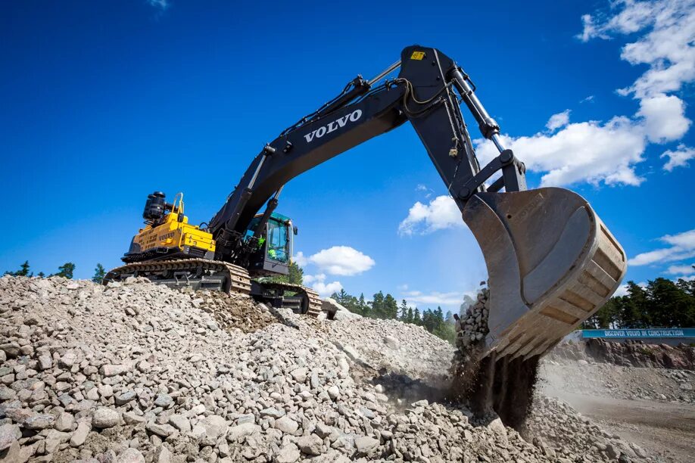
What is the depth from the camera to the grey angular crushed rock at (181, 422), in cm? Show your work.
Opposite edges: (170, 415), (190, 430)
True size parallel to the image plane ≈ 23.2 cm
Apparent size = √((190 - 170)² + (430 - 415)²) = 25 px
Focal length ≈ 350 px
Distance from the camera = focal length · true size / apparent size = 350 · 23.2 / 25 = 324.8 cm
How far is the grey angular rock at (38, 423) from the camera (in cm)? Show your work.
Opposite edges: (23, 422), (53, 422)
True size parallel to the image plane ≈ 25.7 cm
Apparent size = 53 - 23 = 30 px
Distance from the camera = focal length · true size / apparent size = 350 · 25.7 / 30 = 299.8 cm
